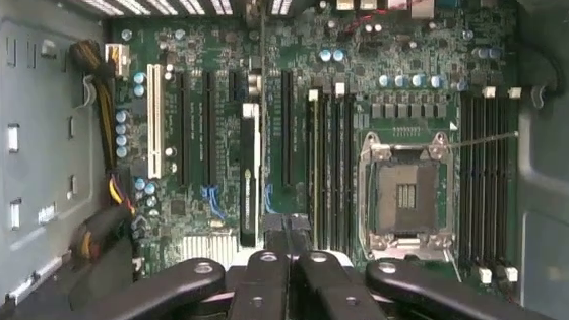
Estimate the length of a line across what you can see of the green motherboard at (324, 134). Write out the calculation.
Actual size ≈ 30.2 cm
Opposite edges: (121, 137), (503, 133)
Size in the image = sqrt((503 - 121)^2 + (137 - 133)^2) = 382 px
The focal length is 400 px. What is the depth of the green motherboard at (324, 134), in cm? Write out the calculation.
Depth = focal length * actual size / size in the image = 400 * 30.2 / 382 = 31.6 cm
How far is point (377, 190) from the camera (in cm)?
31.6
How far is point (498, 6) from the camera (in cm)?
31.6
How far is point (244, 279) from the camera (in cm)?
9.5
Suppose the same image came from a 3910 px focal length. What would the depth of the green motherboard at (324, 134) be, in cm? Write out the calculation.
Depth = focal length * actual size / size in the image = 3910 * 30.2 / 382 = 309.1 cm
